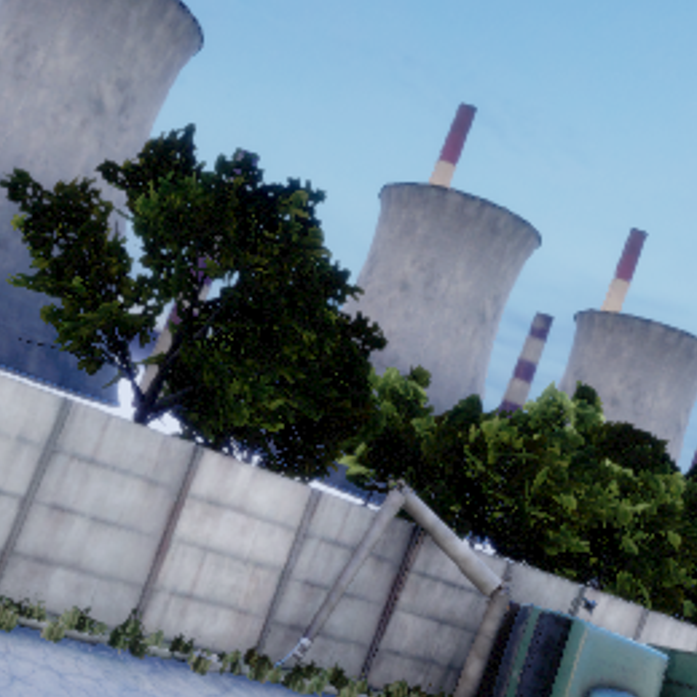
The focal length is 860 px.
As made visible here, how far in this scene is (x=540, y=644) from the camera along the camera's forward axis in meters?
18.3

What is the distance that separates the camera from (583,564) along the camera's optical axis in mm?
25021

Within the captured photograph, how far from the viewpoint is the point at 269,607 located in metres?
17.6

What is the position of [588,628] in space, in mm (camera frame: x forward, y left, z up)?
(17521, -4454, -5420)

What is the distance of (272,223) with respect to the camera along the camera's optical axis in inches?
712

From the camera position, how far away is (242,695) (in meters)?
15.2

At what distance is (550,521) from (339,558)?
785 centimetres

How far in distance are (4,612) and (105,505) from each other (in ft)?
9.14

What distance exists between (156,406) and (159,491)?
3.98 meters

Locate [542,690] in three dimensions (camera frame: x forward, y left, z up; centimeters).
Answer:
(1825, -375, -693)

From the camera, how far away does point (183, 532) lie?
16315mm

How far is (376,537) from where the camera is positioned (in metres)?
18.6

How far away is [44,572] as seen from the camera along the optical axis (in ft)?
48.3

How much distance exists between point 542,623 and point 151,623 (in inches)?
317

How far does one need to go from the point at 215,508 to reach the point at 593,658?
778 cm

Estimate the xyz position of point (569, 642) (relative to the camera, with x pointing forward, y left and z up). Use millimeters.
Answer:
(17620, -4129, -5728)

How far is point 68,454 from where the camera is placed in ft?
48.7

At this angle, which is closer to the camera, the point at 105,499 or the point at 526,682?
the point at 105,499

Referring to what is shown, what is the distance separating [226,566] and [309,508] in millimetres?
2149
